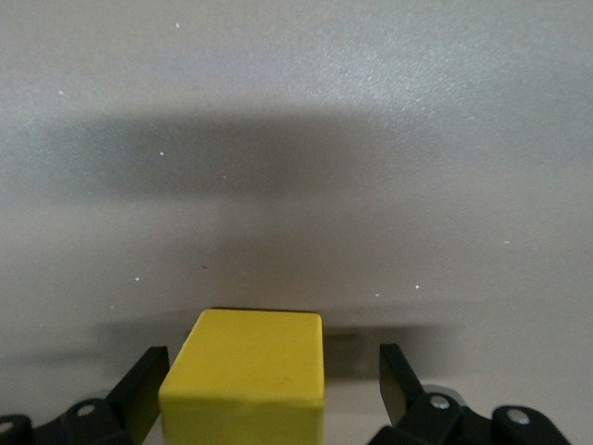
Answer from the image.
At what distance from the camera does point x=212, y=17 appear in cm? Use a full sentence.
The camera is separated from point x=212, y=17 by 12.5 centimeters.

Farther one, point x=158, y=169 or the block at x=246, y=372? Use a full sentence.
Between point x=158, y=169 and the block at x=246, y=372, the greater distance from the camera belongs to point x=158, y=169.

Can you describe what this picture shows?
A yellow block sits between two black gripper fingers, against a plain grey surface with soft shadows.

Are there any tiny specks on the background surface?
Yes, a few tiny specks.

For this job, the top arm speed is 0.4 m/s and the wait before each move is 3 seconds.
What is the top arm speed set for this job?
0.4 m/s

What's the distance to point x=238, y=362 from the camera position in cm? Use a full sentence.
The distance from the camera to point x=238, y=362 comes out to 12.3 centimeters.

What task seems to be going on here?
The gripper seems to be picking up or placing a yellow block.

